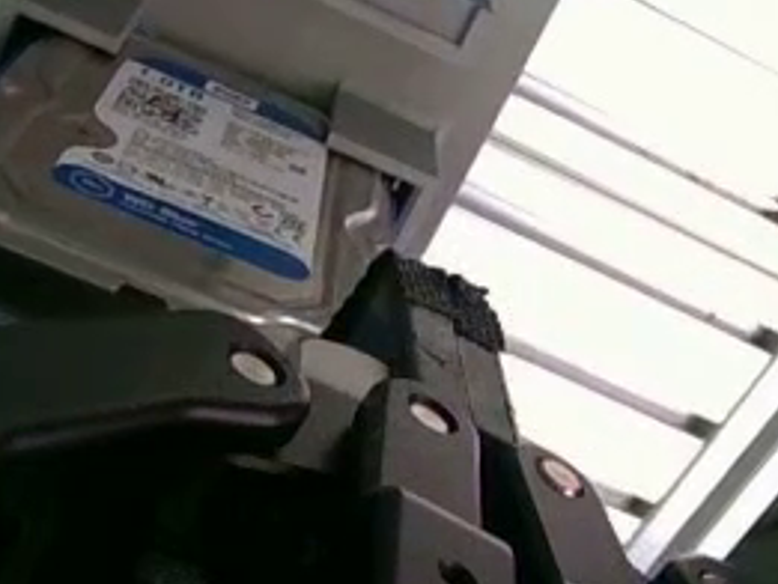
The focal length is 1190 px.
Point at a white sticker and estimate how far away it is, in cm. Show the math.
Position in the image: (216, 165)
Edge pixels: (100, 117), (320, 209)
Span in the image = sqrt((320 - 100)^2 + (209 - 117)^2) = 238 px
Physical span ≈ 5.7 cm
Depth = focal length * physical span / span in the image = 1190 * 5.7 / 238 = 28.5 cm
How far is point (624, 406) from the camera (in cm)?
41.7
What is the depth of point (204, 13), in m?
0.341
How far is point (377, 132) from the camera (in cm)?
33.6
